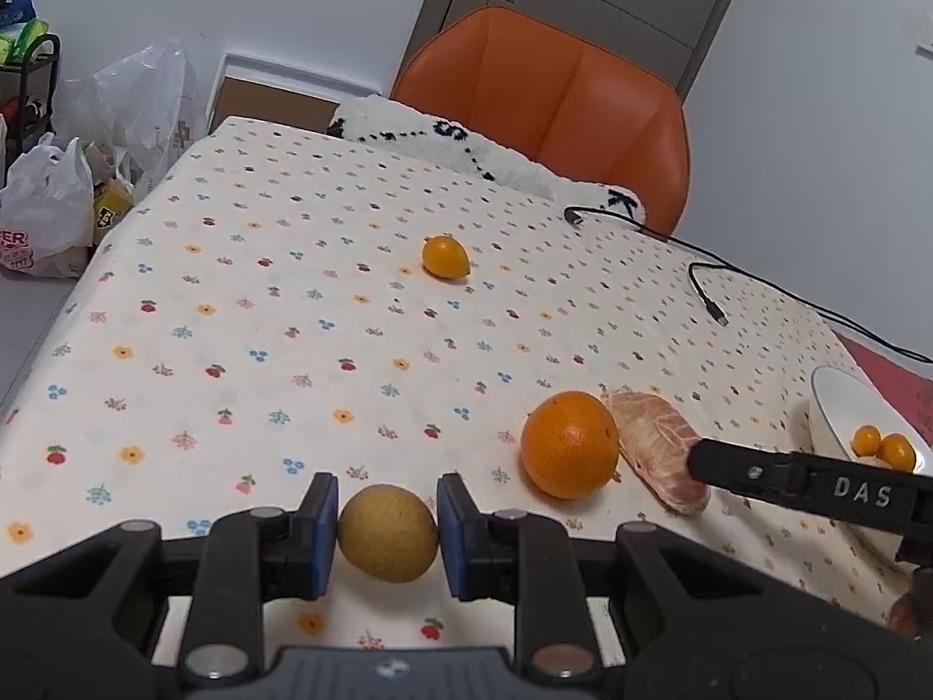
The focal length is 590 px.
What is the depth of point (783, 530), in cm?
25.6
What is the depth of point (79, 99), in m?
1.27
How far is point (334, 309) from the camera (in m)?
0.28
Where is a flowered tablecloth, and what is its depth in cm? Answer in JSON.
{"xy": [253, 325], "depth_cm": 25.1}
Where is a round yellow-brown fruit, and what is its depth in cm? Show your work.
Location: (389, 532)
Edges: (388, 484), (388, 583)
Span in the image = 583 − 484 = 99 px
True span ≈ 2.4 cm
Distance from the camera = focal length × true span / span in the image = 590 × 2.4 / 99 = 14.3 cm
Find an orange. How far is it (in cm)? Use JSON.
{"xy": [569, 446], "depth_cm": 21.0}
